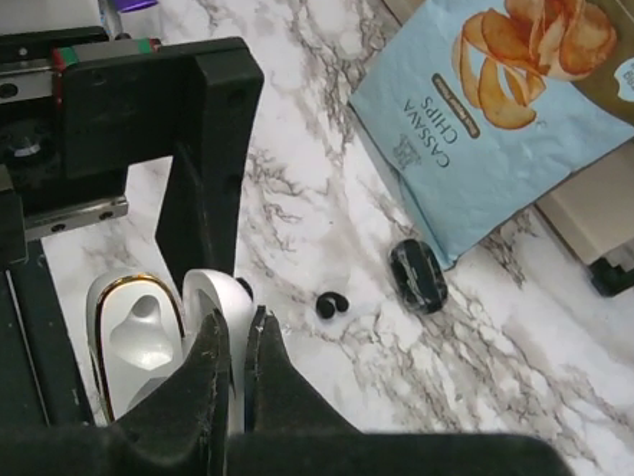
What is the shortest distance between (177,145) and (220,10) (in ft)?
1.473

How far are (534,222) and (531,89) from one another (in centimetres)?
16.9

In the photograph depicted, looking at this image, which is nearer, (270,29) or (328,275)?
(328,275)

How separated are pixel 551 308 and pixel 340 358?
0.647ft

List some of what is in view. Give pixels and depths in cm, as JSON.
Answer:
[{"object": "larger black oval case", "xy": [419, 275], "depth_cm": 47.7}]

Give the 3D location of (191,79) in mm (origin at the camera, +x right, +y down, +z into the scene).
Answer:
(-39, -49, 173)

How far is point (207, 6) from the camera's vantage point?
0.591 metres

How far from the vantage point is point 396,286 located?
497 millimetres

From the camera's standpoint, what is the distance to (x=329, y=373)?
45.7 centimetres

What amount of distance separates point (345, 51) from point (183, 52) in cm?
45.5

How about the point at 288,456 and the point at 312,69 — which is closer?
the point at 288,456

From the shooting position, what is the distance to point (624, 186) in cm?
54.1

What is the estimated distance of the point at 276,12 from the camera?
1.973 ft

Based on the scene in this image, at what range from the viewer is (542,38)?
0.406 m

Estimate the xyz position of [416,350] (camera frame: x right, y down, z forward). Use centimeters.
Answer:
(8.2, 9.4, 47.7)

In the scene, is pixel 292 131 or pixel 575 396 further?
pixel 292 131

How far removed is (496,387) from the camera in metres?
0.475

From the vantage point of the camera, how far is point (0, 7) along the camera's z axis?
0.141 metres
